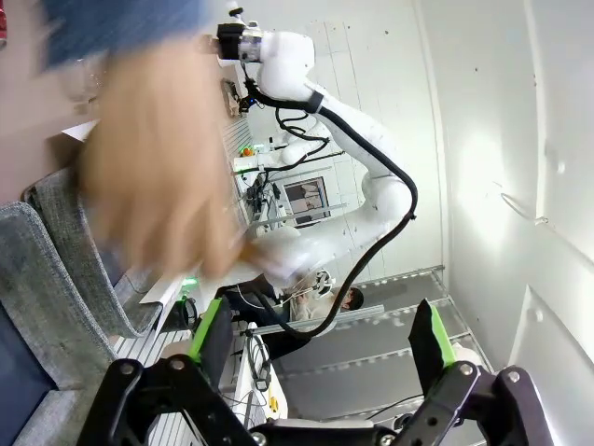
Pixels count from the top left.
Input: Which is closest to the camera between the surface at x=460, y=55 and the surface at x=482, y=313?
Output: The surface at x=460, y=55 is nearer the lens.
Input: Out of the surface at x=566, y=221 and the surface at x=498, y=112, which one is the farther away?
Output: The surface at x=498, y=112 is the more distant one.
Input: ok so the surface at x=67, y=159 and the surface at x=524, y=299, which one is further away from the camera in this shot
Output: I think the surface at x=524, y=299.
